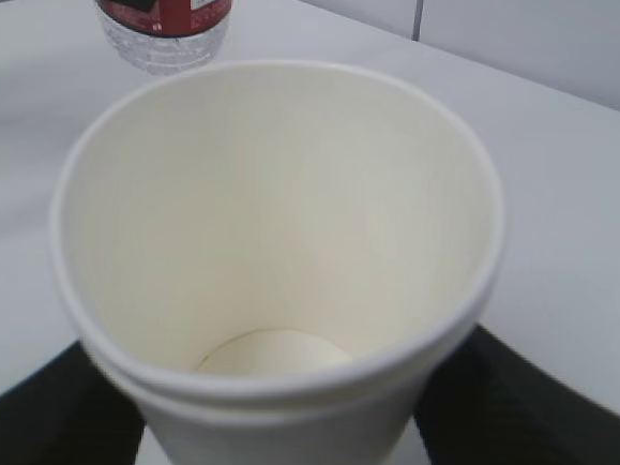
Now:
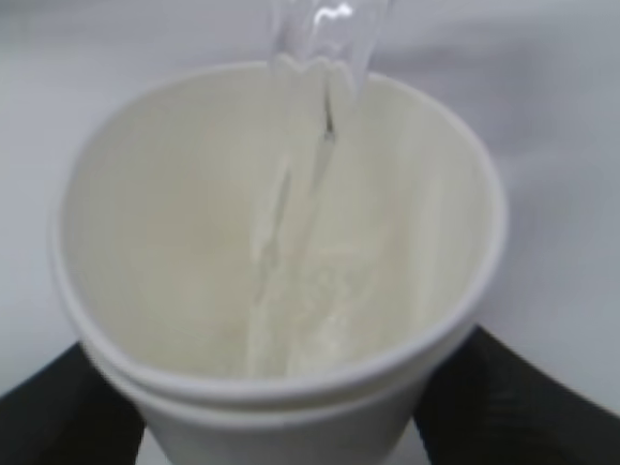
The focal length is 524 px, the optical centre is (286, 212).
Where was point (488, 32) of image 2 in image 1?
hidden
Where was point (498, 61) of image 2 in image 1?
hidden
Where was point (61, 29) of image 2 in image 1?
out of view
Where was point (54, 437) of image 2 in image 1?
on the gripper
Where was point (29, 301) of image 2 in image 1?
out of view
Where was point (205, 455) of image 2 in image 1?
on the gripper
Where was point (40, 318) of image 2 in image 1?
out of view
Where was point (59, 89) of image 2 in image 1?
out of view
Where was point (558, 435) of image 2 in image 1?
on the gripper
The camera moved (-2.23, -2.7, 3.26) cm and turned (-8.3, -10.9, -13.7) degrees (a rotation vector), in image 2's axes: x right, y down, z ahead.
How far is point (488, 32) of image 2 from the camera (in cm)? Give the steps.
Match in image 1: hidden, so can't triangulate
Depth by eye ≈ 36.9 cm
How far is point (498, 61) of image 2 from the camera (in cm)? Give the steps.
Match in image 1: hidden, so can't triangulate
Depth by eye ≈ 34.1 cm
